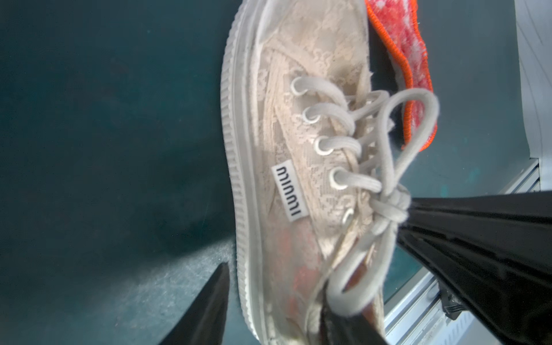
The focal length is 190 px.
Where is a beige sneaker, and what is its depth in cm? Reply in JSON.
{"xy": [300, 105], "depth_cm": 10.1}
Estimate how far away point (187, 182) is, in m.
0.123
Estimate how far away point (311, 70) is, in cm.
10.6
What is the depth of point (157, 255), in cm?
11.8
